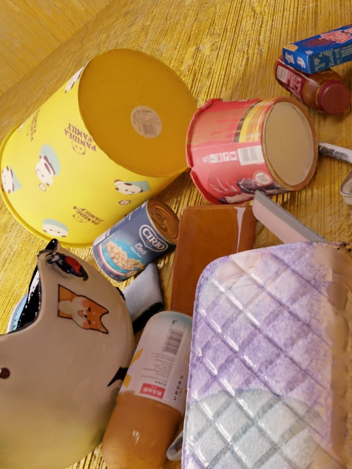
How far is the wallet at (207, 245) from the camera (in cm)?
66.0
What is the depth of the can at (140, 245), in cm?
83.6
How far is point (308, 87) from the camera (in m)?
0.785
